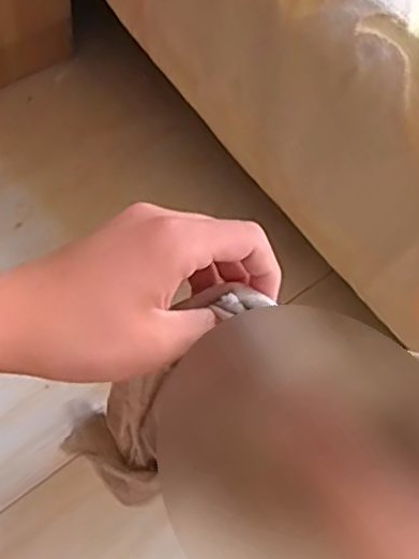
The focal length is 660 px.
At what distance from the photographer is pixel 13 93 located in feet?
3.499

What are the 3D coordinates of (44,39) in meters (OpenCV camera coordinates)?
(-0.267, -0.389, 1.017)

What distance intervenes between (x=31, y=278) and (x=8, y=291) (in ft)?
0.038

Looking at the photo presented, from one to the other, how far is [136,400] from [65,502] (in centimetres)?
44.9

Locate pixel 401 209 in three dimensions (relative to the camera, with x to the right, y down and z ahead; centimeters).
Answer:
(18.4, -6.9, 65.3)

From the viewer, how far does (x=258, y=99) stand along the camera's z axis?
740 mm

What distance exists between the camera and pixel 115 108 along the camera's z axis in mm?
1046

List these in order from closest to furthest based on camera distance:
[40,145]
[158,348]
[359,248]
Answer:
[158,348], [359,248], [40,145]

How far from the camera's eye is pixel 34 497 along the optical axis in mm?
791

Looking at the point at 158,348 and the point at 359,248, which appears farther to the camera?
the point at 359,248

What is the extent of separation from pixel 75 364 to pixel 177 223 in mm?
75

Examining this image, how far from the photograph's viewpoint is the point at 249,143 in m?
0.825

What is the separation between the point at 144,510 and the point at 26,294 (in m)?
0.586

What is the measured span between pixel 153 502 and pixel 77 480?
0.095 metres

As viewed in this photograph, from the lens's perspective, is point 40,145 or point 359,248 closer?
point 359,248

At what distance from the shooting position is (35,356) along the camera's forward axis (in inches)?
10.89

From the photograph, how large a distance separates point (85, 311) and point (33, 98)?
0.890 m

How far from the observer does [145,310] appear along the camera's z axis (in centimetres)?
28.7

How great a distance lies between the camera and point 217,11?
698mm

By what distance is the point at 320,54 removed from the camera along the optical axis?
24.48 inches

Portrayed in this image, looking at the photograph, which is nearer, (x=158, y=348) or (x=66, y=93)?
(x=158, y=348)

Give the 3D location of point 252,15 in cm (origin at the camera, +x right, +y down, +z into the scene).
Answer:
(4.3, -27.1, 65.9)

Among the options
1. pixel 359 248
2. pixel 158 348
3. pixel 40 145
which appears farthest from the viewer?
pixel 40 145
